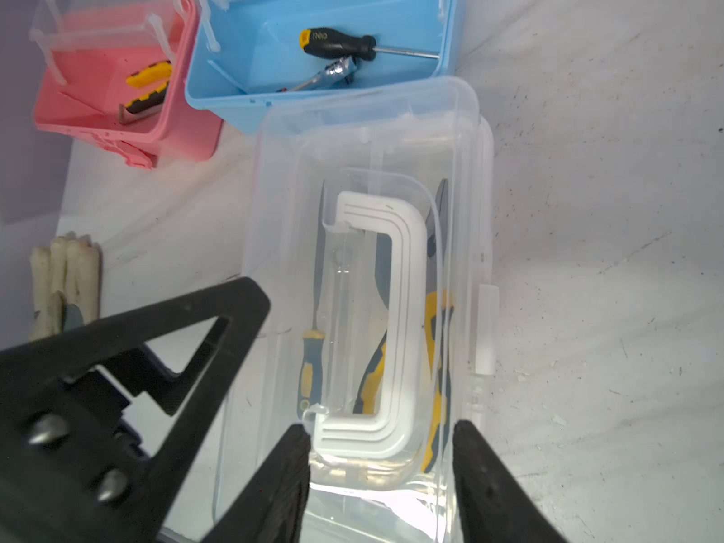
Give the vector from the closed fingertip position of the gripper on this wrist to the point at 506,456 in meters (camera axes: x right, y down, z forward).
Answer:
(0.109, 0.087, 0.141)

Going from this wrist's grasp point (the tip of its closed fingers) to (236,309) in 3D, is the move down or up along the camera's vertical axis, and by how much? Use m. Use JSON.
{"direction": "up", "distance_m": 0.036}

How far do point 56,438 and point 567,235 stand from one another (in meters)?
0.302

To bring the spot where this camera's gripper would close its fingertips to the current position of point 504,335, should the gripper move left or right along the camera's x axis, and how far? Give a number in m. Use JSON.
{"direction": "right", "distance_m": 0.113}

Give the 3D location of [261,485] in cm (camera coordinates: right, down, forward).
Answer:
(-2.3, 4.5, 7.1)

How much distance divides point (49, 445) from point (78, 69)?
558mm

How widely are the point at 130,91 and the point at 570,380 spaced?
633 millimetres

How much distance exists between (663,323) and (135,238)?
0.575m

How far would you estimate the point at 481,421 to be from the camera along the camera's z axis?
24.5 cm

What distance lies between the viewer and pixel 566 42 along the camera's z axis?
0.832 feet

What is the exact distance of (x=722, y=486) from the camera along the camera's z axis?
18.9 cm

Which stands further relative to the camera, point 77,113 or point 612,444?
point 77,113

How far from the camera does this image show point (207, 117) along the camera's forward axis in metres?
0.378

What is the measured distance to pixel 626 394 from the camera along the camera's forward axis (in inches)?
8.37

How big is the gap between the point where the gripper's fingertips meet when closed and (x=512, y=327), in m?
0.191

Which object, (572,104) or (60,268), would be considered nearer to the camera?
(572,104)

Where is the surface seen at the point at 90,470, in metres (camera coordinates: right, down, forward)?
(-0.079, 0.054, 0.093)

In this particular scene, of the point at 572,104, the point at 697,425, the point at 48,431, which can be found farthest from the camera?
the point at 572,104

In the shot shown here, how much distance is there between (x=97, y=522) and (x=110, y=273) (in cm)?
45.0

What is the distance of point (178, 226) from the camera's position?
40.2cm

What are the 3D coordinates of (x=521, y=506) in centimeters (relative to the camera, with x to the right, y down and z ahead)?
(3.3, 4.5, 6.2)

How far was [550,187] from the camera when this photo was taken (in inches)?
9.68

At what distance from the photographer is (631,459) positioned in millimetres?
208

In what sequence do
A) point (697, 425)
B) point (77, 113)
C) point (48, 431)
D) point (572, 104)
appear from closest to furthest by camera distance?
1. point (48, 431)
2. point (697, 425)
3. point (572, 104)
4. point (77, 113)

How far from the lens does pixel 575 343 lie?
0.747 feet

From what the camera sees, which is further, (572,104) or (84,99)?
(84,99)

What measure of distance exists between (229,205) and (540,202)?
335 mm
